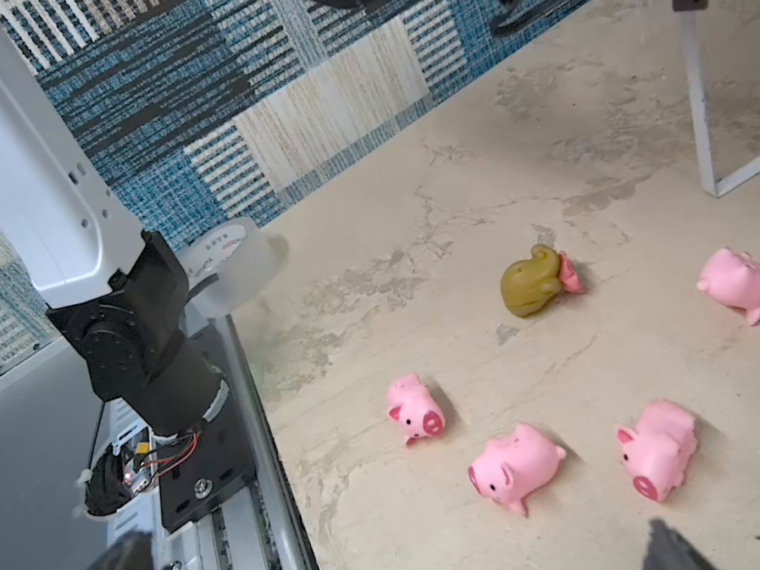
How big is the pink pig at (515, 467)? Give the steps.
Physical span ~ 3.4 cm
Edge pixels: (486, 446), (542, 486)
Apparent span = sqrt((542 - 486)**2 + (486 - 446)**2) = 69 px
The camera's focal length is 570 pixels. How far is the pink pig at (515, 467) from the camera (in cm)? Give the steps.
Depth = focal length * physical span / apparent span = 570 * 3.4 / 69 = 28.1 cm
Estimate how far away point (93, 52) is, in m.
0.638
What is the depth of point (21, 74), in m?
0.331
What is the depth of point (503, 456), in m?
0.300
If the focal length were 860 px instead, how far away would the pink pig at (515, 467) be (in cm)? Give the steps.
Depth = focal length * physical span / apparent span = 860 * 3.4 / 69 = 42.4 cm
